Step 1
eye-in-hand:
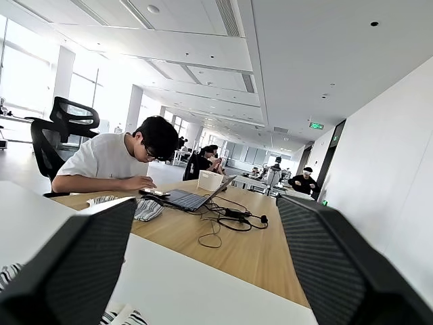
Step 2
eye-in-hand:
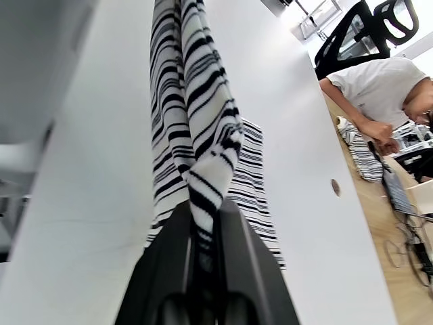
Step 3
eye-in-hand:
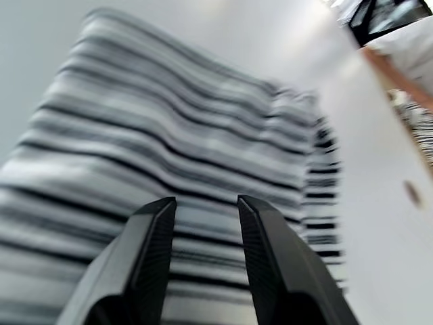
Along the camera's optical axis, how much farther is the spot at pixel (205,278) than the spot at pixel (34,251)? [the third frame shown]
0.8 in

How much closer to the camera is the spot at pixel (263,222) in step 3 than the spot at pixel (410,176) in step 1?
50.0 in

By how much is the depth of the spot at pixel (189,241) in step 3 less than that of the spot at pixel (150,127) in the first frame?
31.8 in

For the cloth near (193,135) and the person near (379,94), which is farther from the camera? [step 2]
the person

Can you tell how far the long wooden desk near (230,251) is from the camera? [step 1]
23.5 in

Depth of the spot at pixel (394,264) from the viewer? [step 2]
20.0 in

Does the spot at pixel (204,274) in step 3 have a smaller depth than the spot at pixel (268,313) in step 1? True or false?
true

